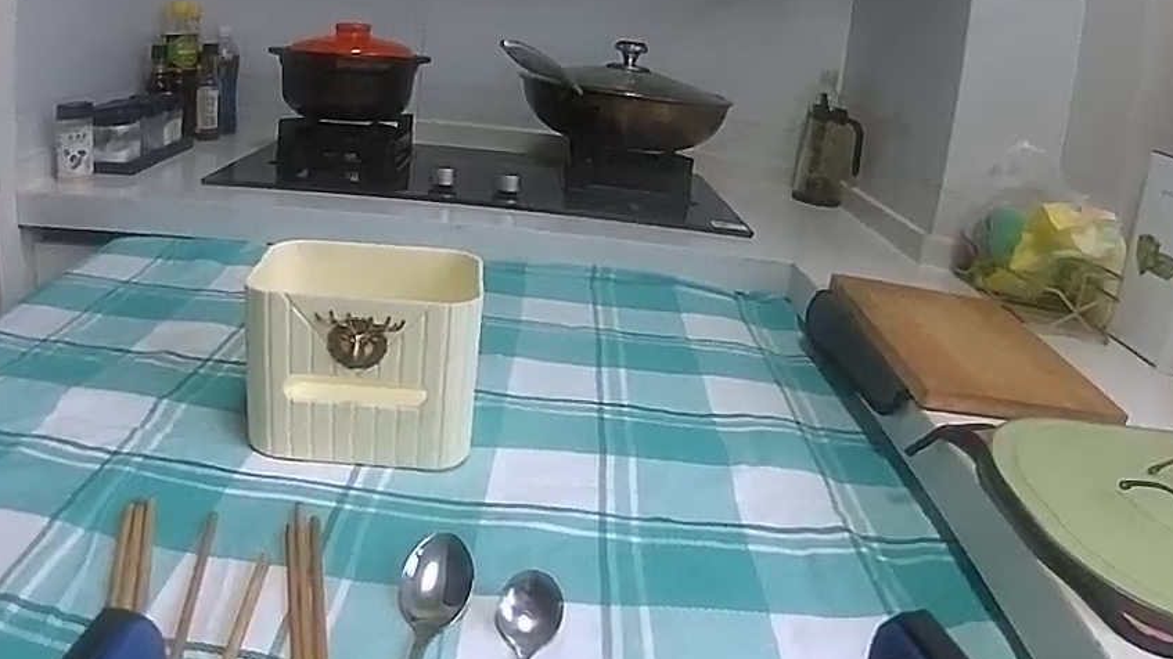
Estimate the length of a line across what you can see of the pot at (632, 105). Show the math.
Physical size ~ 28.3 cm
Edge pixels: (526, 96), (720, 96)
Apparent size = 720 - 526 = 194 px
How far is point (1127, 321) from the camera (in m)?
0.851
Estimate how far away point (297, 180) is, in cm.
113.1
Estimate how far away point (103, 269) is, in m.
0.906
